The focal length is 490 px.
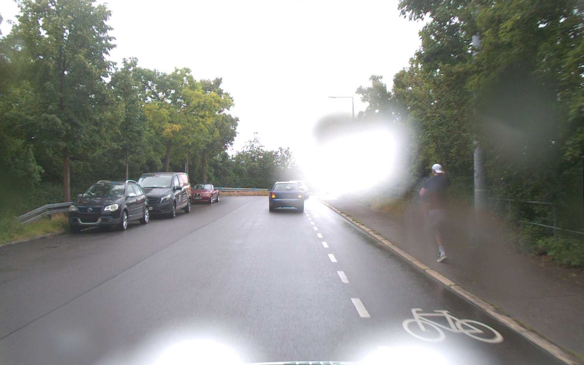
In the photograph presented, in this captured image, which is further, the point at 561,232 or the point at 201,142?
the point at 201,142

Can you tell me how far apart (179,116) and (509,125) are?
23.6m

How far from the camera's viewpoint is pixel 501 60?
887 centimetres

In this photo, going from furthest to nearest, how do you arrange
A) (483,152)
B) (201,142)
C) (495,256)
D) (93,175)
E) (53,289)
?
1. (201,142)
2. (93,175)
3. (483,152)
4. (495,256)
5. (53,289)

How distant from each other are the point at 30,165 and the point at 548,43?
21.2 m

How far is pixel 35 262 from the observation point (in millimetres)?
9657

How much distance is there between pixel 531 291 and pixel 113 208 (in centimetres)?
1212

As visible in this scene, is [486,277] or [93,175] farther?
[93,175]

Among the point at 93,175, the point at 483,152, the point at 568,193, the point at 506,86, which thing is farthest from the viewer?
the point at 93,175

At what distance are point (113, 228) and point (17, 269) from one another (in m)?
6.13

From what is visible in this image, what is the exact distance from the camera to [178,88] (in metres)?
30.6

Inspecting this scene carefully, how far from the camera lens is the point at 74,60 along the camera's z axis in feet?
55.3

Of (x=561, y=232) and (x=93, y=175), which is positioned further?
(x=93, y=175)

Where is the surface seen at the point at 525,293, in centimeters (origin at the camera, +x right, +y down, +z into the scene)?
(313, 148, 674)

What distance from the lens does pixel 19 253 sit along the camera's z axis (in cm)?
1112

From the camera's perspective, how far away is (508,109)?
8.46 meters

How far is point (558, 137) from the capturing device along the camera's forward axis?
9.16 m

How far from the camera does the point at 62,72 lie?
16.9 meters

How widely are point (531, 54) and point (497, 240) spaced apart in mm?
4786

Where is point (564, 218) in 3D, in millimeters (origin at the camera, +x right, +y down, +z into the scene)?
(5110, 702, 9359)

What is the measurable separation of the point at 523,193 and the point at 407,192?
1092cm

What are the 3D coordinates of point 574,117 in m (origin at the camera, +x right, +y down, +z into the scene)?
(3.96, -0.84, 7.00)

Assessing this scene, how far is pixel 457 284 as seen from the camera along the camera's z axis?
24.4ft
